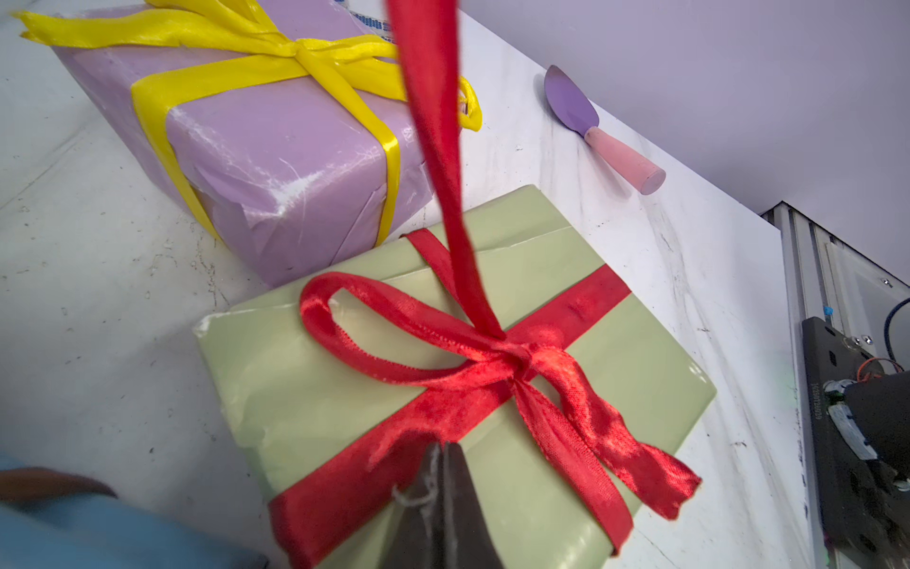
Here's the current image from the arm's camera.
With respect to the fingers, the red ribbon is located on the left.
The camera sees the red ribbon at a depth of 3.4 inches.
